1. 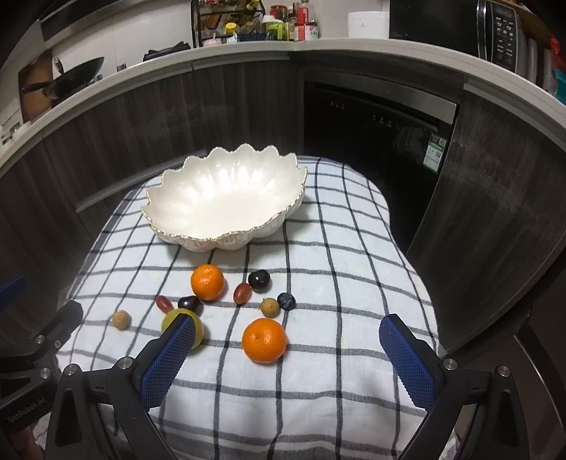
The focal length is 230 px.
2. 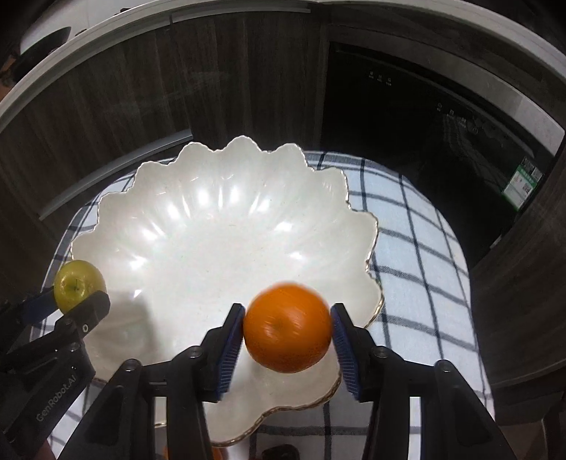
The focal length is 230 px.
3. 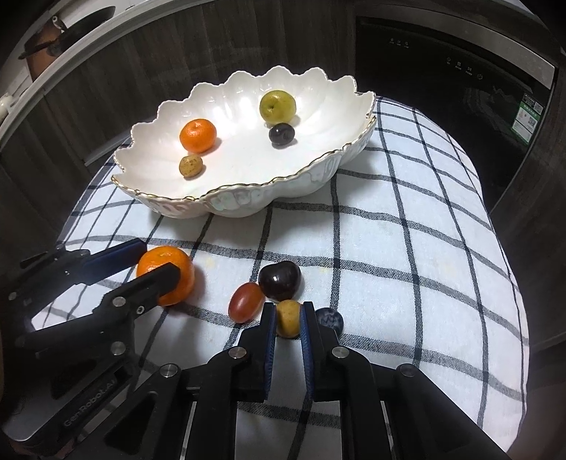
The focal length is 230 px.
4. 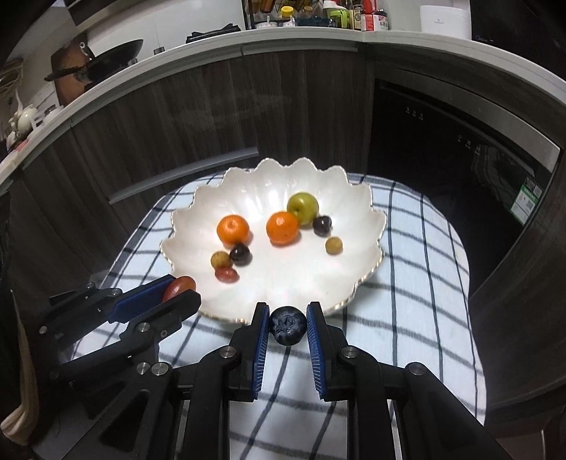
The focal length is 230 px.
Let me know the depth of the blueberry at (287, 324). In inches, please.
approx. 4.3 inches
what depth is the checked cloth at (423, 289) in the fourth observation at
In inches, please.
approx. 9.5 inches
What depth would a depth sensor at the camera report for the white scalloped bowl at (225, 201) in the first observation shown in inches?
approx. 16.5 inches
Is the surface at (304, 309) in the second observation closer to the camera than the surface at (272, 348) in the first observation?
yes
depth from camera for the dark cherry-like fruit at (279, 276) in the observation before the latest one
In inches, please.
approx. 5.4 inches
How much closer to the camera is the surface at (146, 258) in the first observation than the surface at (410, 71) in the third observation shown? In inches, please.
2.8 inches
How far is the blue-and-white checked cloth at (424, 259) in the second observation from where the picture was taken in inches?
approx. 8.5 inches
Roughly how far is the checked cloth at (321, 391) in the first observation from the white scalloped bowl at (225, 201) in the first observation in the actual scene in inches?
approx. 13.9 inches
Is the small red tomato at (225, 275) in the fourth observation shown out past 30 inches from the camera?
no
